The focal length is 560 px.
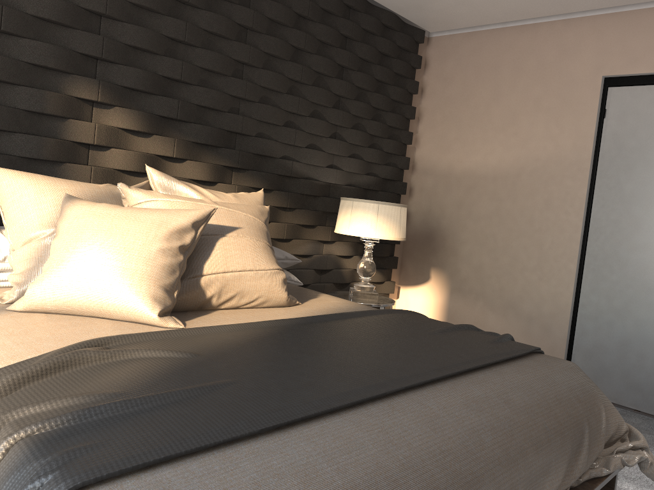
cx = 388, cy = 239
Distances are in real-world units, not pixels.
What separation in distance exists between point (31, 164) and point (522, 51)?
3.15 metres

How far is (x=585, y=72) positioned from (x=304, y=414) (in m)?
3.31

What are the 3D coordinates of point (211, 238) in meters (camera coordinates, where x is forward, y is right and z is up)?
(2.04, -0.64, 0.00)

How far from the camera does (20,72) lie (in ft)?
7.73

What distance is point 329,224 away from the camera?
3913mm

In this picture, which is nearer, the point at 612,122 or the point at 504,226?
the point at 612,122

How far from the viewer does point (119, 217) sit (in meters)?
1.80

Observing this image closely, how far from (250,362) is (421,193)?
3288mm

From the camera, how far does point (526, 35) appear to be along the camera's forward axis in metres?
4.02

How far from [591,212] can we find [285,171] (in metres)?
2.02

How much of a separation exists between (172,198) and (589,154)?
2.69m

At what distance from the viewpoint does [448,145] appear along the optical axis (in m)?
4.42

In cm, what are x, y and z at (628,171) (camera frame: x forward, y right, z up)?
(359, 153, 44)

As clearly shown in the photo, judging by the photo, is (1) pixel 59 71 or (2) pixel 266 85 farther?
(2) pixel 266 85

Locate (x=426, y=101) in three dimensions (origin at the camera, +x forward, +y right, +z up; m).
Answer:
(4.58, 0.31, 1.13)

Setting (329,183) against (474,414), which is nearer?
(474,414)

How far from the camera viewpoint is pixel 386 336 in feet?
6.15

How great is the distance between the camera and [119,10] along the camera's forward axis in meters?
2.63

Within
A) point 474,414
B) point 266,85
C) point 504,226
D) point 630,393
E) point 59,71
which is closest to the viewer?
point 474,414

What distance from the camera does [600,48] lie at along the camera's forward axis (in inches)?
145

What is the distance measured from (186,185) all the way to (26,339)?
41.8 inches

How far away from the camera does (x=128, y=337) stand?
1456 millimetres

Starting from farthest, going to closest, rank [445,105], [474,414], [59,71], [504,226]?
[445,105] → [504,226] → [59,71] → [474,414]
